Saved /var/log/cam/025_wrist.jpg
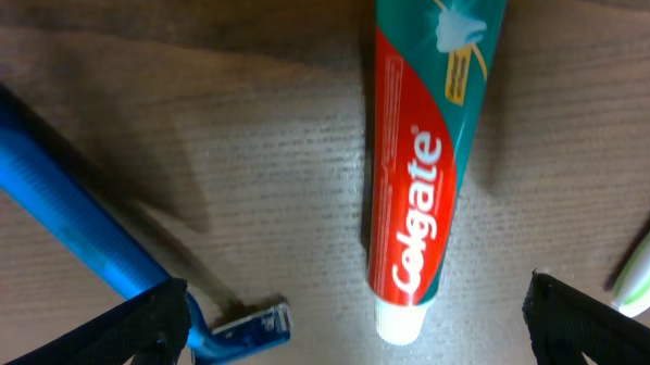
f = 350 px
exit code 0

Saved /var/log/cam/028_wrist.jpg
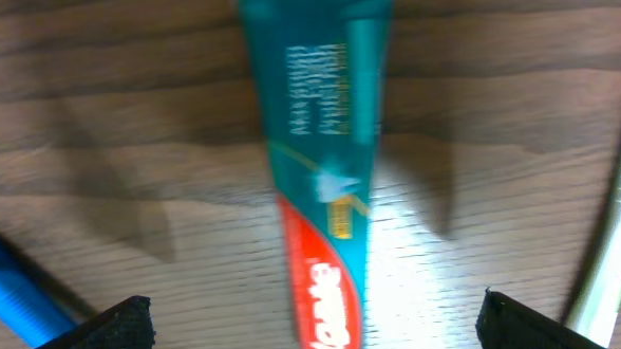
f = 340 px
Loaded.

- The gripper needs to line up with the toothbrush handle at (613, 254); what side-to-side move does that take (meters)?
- right 0.102 m
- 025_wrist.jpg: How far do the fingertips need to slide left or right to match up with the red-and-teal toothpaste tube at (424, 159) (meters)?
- right 0.017 m
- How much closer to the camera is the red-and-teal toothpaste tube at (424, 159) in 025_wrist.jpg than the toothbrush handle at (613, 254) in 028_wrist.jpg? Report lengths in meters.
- 0.035 m
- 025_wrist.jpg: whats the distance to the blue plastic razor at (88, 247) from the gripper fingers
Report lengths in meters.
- 0.069 m
